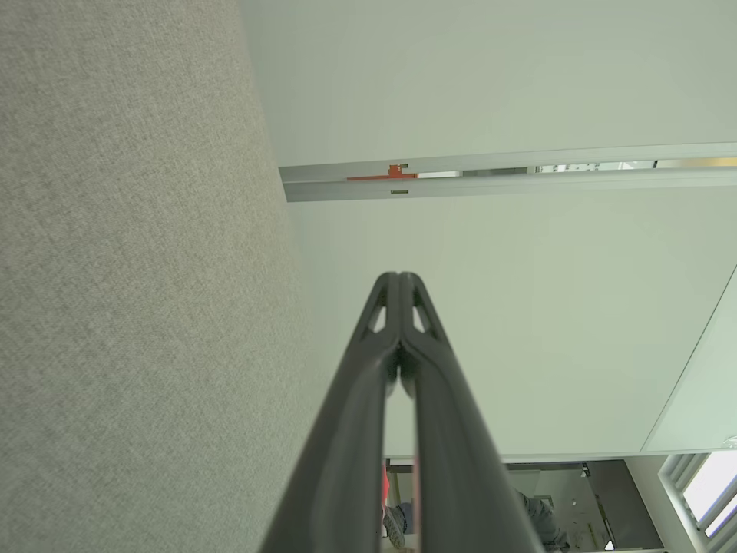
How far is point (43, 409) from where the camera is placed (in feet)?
0.503

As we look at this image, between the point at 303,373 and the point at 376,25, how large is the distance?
0.548 m

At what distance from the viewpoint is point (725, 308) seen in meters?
0.828

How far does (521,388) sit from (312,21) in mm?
1008

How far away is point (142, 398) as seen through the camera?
204 mm

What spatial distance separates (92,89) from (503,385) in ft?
3.568

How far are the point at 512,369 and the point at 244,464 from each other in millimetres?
858

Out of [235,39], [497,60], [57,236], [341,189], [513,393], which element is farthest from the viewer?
[513,393]

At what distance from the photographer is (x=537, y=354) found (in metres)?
0.964

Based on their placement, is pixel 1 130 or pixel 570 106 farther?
pixel 570 106

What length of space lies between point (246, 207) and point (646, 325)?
3.204 feet

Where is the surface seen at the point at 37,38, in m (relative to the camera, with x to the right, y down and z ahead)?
(-0.135, -0.097, 0.147)

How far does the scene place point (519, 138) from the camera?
0.661m

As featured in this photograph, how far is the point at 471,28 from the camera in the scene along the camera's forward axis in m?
0.572

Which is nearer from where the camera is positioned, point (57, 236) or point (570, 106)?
point (57, 236)

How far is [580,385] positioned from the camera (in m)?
1.015

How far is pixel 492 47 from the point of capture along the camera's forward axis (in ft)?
1.913

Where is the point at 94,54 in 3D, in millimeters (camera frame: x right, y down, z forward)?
(-130, -105, 174)

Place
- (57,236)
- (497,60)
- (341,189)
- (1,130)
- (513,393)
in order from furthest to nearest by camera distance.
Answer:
(513,393) > (341,189) > (497,60) > (57,236) > (1,130)

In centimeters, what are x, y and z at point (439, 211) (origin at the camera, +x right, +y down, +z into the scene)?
(15.1, -13.6, 76.6)

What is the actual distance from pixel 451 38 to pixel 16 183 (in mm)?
627

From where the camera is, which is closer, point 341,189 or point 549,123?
point 549,123

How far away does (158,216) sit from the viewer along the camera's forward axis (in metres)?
0.217
